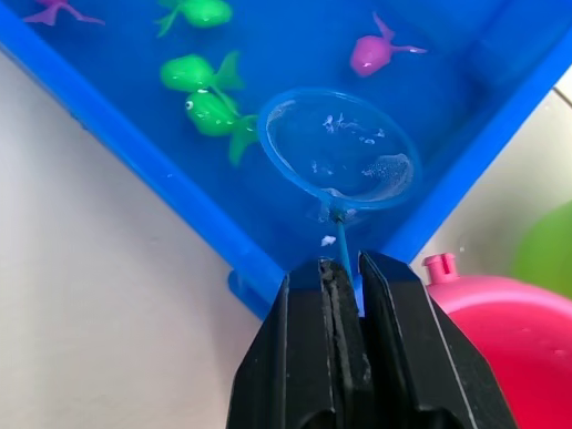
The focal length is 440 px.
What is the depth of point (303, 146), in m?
0.19
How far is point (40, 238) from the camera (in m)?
0.19
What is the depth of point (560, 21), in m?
0.20
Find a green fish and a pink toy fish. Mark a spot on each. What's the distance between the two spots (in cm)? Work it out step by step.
Green fish: at (203, 10), depth ≈ 20.6 cm
Pink toy fish: at (374, 51), depth ≈ 22.5 cm
Gap in the image plane ≈ 8.5 cm
Depth gap = 22.5 - 20.6 = 1.9 cm
Straight-line distance = √(gap in the image plane² + depth gap²) = √(8.5² + 1.9²) = 8.7 cm
